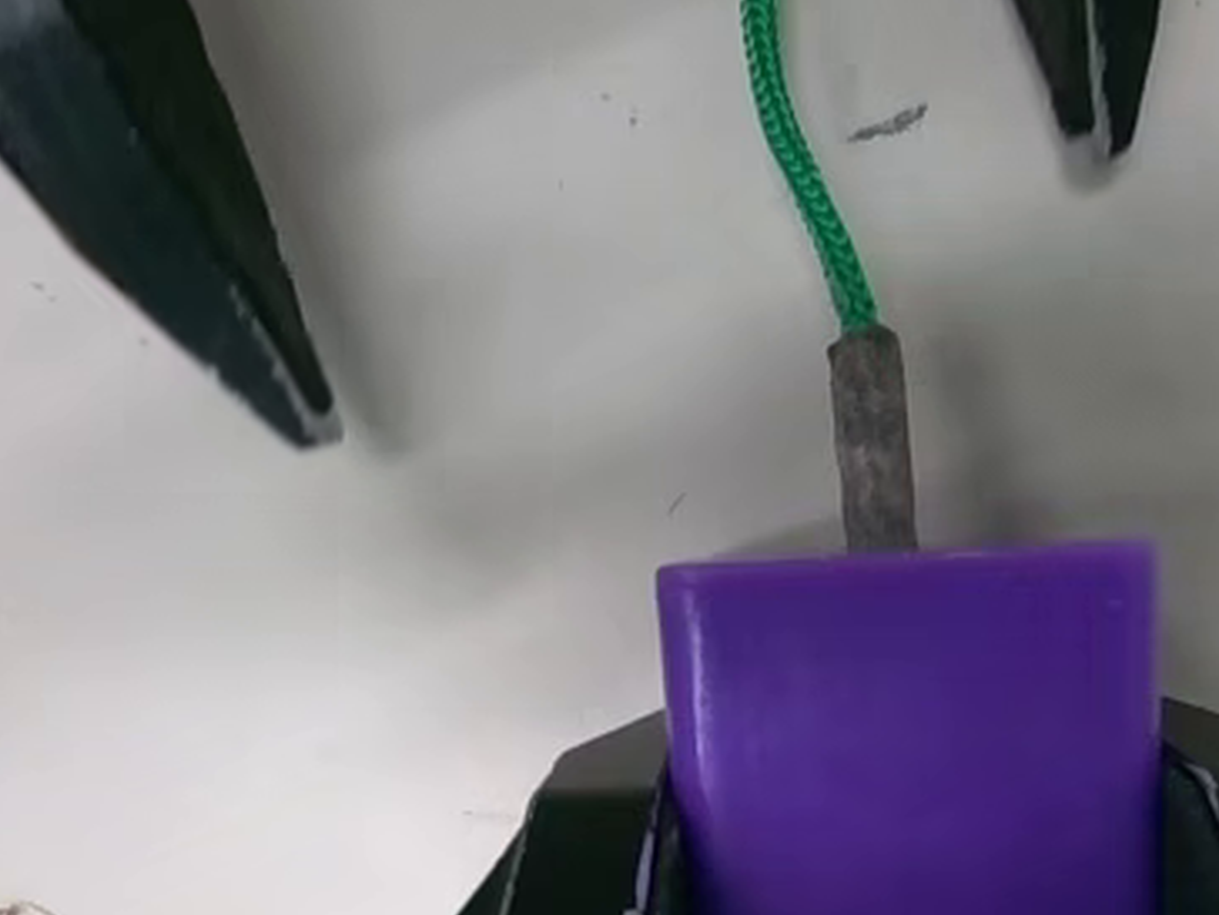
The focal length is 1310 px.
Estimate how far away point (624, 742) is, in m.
0.088
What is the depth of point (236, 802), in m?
0.104
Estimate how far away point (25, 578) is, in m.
0.104
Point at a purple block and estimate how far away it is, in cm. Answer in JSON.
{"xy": [912, 735], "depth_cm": 7.5}
